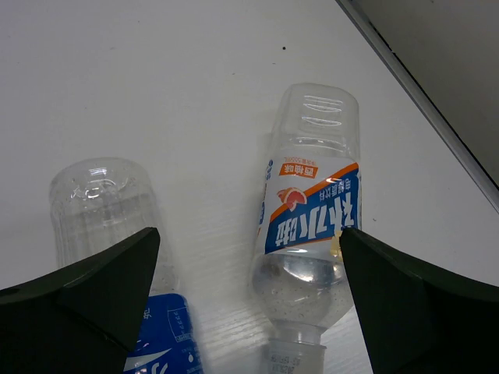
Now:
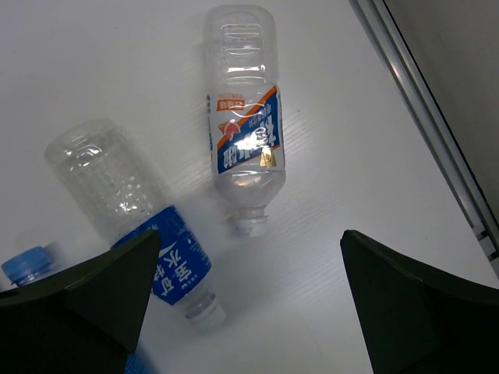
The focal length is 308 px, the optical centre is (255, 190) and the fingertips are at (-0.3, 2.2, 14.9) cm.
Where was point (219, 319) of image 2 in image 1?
out of view
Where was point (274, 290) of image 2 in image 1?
out of view
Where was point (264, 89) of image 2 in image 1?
[343, 163]
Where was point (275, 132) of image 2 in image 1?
[354, 216]
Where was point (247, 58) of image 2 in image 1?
[325, 129]
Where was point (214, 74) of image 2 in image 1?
[284, 138]
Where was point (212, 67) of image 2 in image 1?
[282, 132]
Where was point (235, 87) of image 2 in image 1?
[308, 154]
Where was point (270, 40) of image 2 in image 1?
[353, 123]
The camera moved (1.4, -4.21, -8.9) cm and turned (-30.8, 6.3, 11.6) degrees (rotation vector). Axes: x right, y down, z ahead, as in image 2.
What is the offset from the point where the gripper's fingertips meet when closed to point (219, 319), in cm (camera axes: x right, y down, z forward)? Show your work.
Match in image 1: out of view, so can't triangulate
Estimated depth: about 27.7 cm
Right of the camera = (x - centre x) * depth / focal length = (219 - 255) * 27.7 / 308 = -3.2 cm
Down from the camera = (y - centre y) * depth / focal length = (319 - 190) * 27.7 / 308 = 11.6 cm
Offset = (right, down, depth) - fingertips = (-3.2, 11.6, 27.7) - (-0.3, 2.2, 14.9) = (-2.9, 9.4, 12.8) cm
Would the fingertips close on that exact spot? no
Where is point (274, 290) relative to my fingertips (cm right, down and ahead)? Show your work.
Match in image 1: out of view, so can't triangulate
Estimated depth: about 31.7 cm
Right of the camera = (x - centre x) * depth / focal length = (274 - 255) * 31.7 / 308 = 2.0 cm
Down from the camera = (y - centre y) * depth / focal length = (290 - 190) * 31.7 / 308 = 10.3 cm
Offset = (right, down, depth) - fingertips = (2.0, 10.3, 31.7) - (-0.3, 2.2, 14.9) = (2.3, 8.1, 16.8) cm
Would the fingertips close on that exact spot? no
